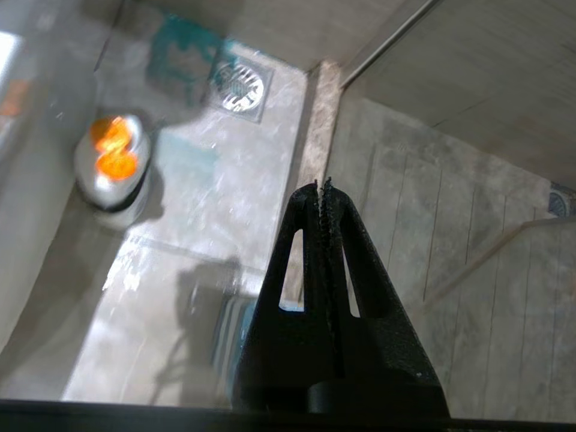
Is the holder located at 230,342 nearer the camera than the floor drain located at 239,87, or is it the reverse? The holder
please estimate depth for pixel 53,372 Around 489 mm
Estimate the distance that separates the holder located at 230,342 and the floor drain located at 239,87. Around 419 mm
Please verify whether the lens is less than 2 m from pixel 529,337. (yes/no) Yes
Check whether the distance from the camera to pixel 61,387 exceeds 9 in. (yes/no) Yes
